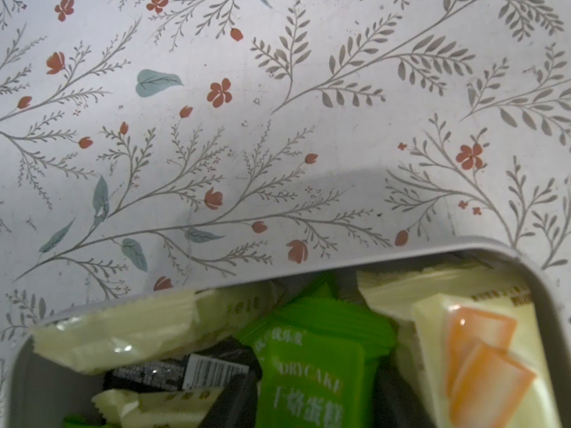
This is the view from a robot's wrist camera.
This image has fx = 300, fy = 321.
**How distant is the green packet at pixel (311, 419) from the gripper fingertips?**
0.5 inches

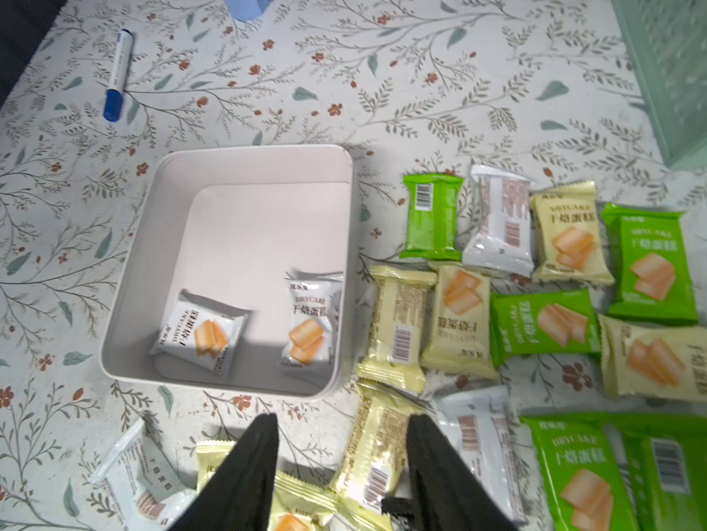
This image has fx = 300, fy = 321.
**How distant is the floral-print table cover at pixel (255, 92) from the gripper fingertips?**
15.0 inches

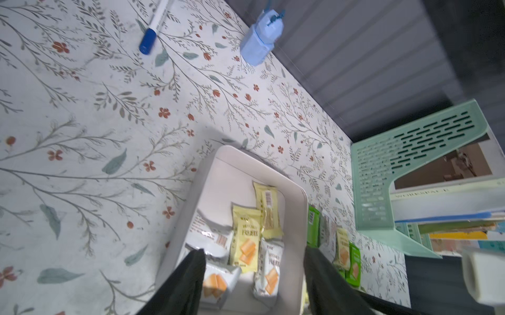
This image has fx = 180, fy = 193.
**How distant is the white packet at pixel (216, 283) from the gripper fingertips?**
6.2 inches

